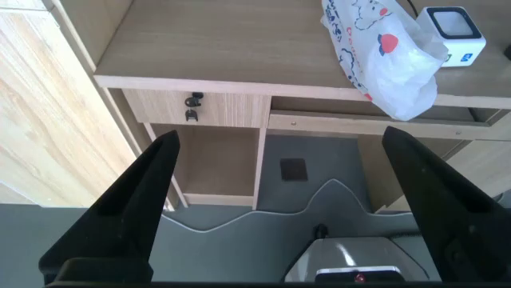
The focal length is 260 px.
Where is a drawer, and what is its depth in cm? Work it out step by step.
Position in the image: (229, 110)
Endpoints: (130, 105), (268, 111)
Size in the image = √((268 − 130)² + (111 − 105)²) = 138 px
True size ≈ 27.1 cm
Depth = focal length × true size ÷ size in the image = 260 × 27.1 ÷ 138 = 51.1 cm
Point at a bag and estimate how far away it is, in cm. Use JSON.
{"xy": [391, 55], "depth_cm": 35.3}
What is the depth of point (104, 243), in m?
0.072
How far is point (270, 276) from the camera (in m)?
0.902
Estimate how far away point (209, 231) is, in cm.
96.3
